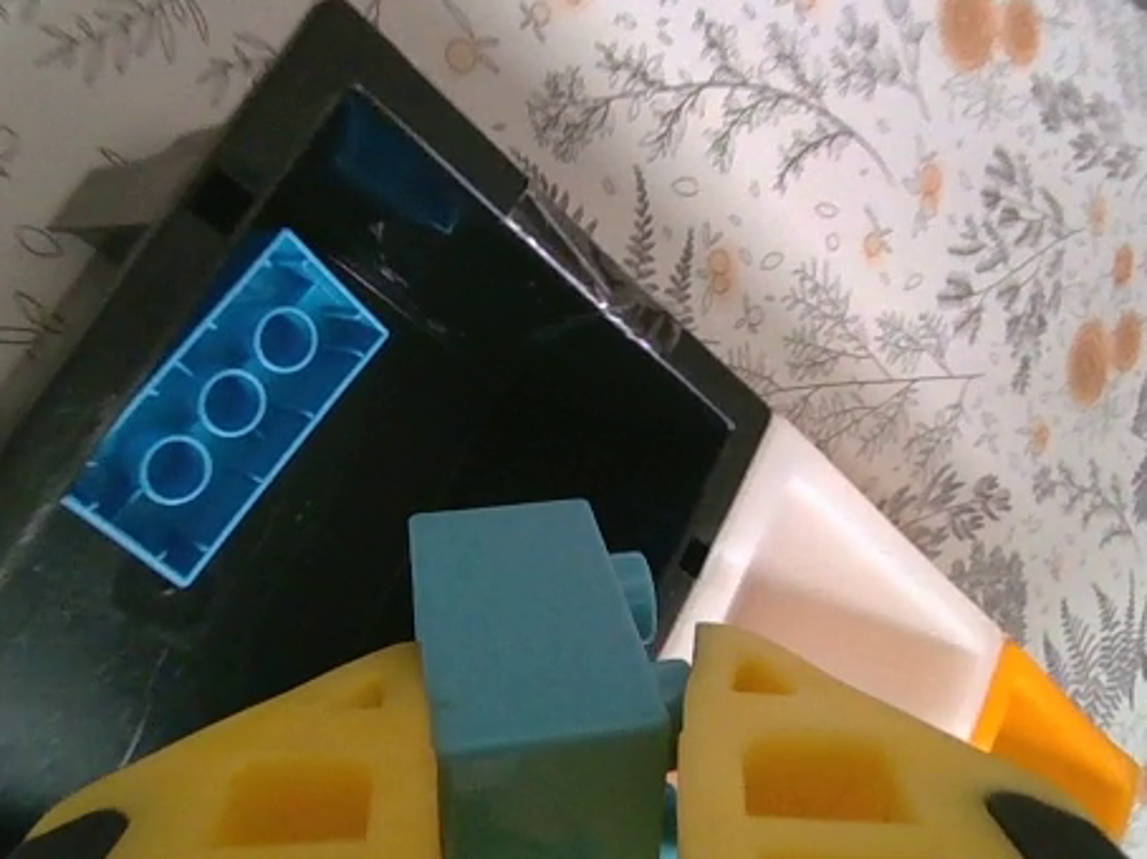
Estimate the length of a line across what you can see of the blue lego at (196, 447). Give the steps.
Actual size ≈ 6.3 cm
Edge pixels: (118, 545), (332, 279)
Apparent size = √((332 - 118)² + (545 - 279)²) = 341 px
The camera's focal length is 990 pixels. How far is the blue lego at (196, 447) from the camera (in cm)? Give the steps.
Depth = focal length · actual size / apparent size = 990 · 6.3 / 341 = 18.3 cm
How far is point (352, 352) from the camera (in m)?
0.202
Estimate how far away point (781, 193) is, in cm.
31.7
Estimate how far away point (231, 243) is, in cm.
13.2
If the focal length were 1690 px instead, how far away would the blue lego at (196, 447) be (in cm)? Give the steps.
Depth = focal length · actual size / apparent size = 1690 · 6.3 / 341 = 31.2 cm
